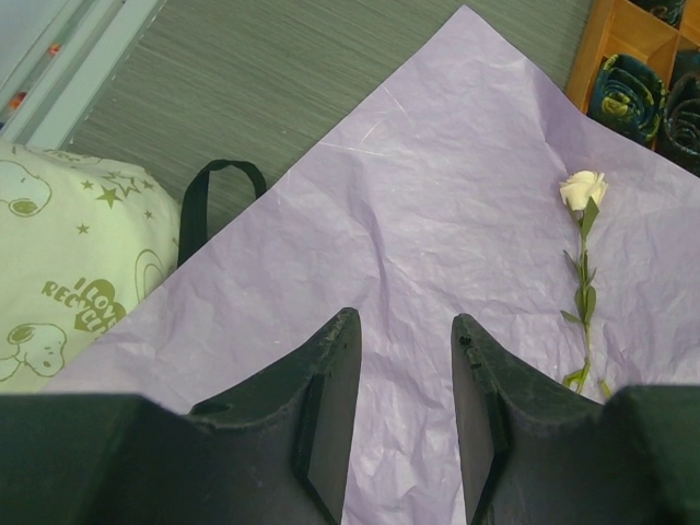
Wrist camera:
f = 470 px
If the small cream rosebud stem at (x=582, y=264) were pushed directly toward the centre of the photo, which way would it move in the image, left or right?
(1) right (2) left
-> 2
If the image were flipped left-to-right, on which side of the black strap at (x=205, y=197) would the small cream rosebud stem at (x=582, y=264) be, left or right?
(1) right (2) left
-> 2
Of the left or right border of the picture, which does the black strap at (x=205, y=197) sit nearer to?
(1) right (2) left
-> 2
